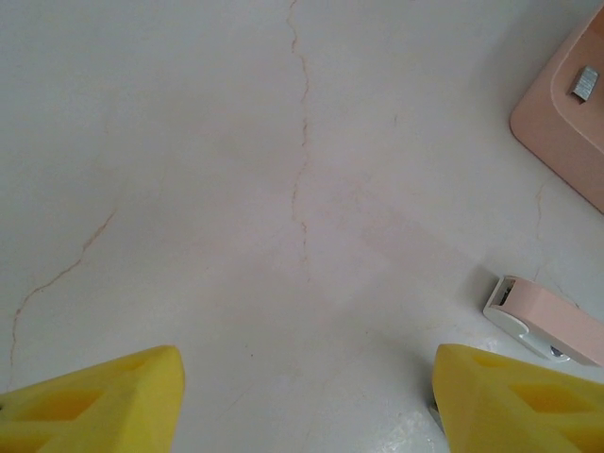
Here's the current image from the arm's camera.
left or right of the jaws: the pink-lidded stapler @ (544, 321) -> Right.
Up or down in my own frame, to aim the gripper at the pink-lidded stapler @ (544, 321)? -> Down.
